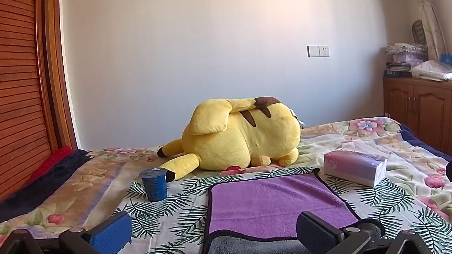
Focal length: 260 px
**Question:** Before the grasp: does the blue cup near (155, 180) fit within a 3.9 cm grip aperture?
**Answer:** No.

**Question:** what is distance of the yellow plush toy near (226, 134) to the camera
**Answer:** That's 77.4 cm.

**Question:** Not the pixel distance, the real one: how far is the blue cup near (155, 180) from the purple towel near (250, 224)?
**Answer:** roughly 24.8 cm

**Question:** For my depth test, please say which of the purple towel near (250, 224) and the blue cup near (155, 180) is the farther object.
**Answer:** The blue cup is further away.

